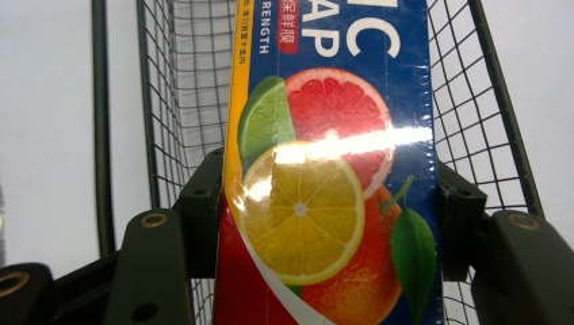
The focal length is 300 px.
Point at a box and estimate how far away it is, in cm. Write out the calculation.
Pixel: (328, 259)
Endpoints: (225, 162), (435, 162)
Apparent size = 435 - 225 = 210 px
Real size ≈ 5.4 cm
Depth = focal length · real size / apparent size = 300 · 5.4 / 210 = 7.7 cm
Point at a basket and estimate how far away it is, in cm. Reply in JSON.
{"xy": [186, 27], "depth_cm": 22.4}
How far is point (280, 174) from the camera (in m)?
0.075
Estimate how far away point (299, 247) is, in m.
0.071
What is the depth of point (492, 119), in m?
0.209
